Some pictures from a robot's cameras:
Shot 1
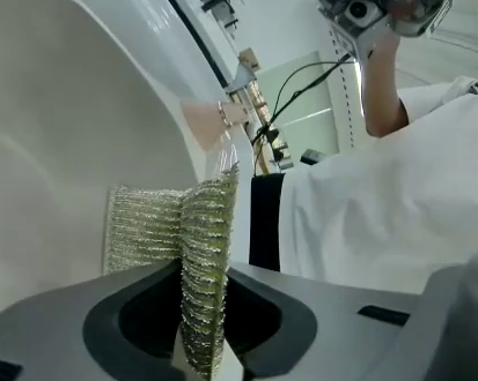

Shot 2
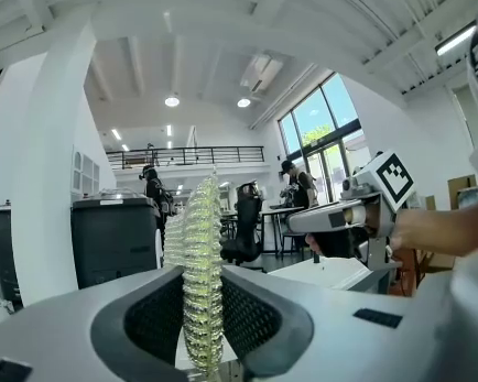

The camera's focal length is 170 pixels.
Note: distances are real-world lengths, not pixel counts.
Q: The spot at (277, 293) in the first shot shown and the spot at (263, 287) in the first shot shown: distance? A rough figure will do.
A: about 7 mm
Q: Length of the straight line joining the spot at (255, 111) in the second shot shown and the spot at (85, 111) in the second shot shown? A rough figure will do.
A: about 6277 mm
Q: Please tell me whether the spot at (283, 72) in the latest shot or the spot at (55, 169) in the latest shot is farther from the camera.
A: the spot at (283, 72) in the latest shot
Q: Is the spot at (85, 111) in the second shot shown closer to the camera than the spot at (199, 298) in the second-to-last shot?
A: no
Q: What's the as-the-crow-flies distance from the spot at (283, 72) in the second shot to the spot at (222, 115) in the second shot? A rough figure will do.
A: about 2869 mm
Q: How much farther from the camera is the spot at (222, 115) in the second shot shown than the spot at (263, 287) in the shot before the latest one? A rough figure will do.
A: 6407 mm
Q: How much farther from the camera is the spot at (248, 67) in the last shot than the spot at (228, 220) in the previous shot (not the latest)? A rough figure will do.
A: 4458 mm
